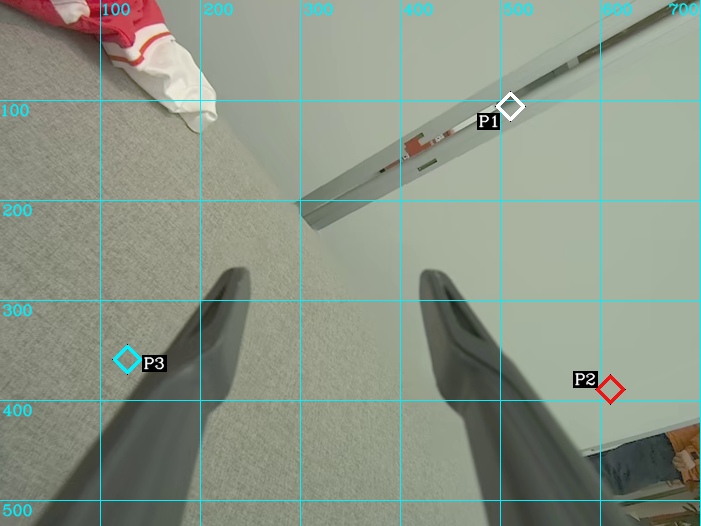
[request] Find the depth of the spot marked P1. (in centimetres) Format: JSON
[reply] {"result_cm": 68.0}
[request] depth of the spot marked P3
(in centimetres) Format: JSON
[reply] {"result_cm": 19.7}
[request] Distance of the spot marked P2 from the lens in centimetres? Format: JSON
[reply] {"result_cm": 105.8}
